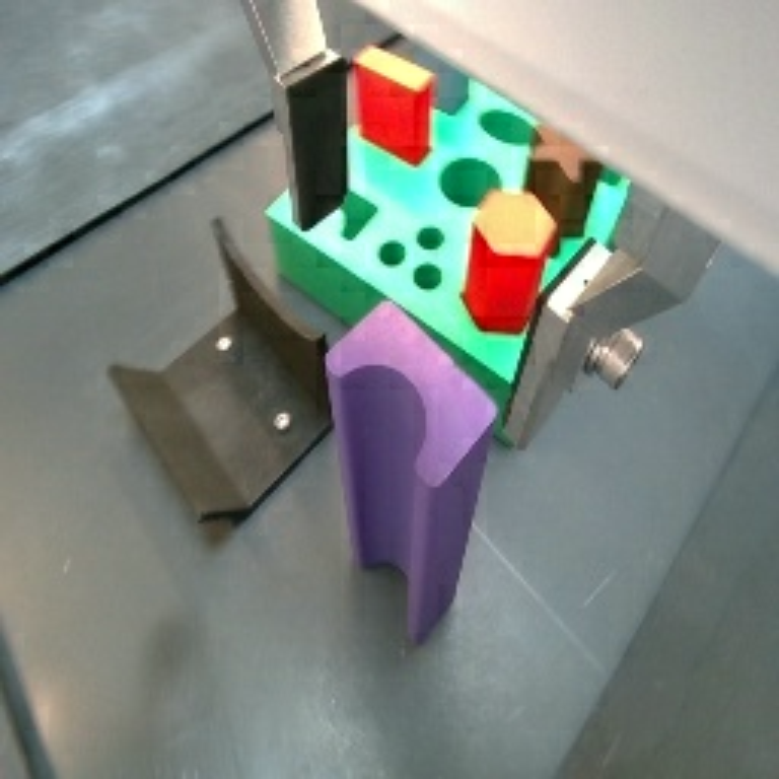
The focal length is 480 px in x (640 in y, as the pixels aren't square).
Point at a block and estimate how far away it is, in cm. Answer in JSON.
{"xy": [412, 430], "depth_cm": 19.5}
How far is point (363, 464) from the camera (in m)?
0.223
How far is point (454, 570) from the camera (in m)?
0.246
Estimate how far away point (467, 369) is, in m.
0.322
